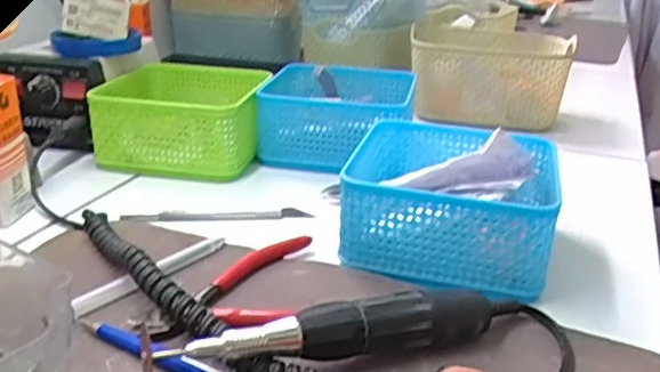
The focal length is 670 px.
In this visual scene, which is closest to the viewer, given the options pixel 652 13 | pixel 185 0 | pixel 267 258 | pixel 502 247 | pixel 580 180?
pixel 502 247

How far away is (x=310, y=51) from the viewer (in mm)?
790

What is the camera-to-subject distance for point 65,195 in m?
0.540

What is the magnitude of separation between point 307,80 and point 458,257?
30.5 cm

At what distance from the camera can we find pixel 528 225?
1.234ft

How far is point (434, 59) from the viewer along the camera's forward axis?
0.682 metres

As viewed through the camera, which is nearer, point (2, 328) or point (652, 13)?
point (2, 328)

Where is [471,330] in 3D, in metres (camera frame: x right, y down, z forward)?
(0.072, 0.074, 0.345)

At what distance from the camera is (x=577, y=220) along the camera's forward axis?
700 mm

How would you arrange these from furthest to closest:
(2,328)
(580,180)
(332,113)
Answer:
(580,180)
(332,113)
(2,328)

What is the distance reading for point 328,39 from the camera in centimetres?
74.4

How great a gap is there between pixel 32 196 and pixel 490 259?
0.321m

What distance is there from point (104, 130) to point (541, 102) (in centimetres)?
41.9

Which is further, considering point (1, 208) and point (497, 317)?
point (1, 208)

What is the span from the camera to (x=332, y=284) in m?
0.402

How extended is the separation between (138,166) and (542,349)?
13.74 inches

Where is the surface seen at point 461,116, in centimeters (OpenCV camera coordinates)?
(14.0, -7.3, 71.4)

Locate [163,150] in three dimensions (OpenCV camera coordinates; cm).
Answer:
(-13.4, -2.9, 54.2)

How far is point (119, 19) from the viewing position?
577mm

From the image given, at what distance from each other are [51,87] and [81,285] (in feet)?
0.784

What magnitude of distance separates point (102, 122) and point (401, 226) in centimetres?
27.8

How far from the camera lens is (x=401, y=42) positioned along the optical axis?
0.720 m

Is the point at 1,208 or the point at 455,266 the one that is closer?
the point at 455,266
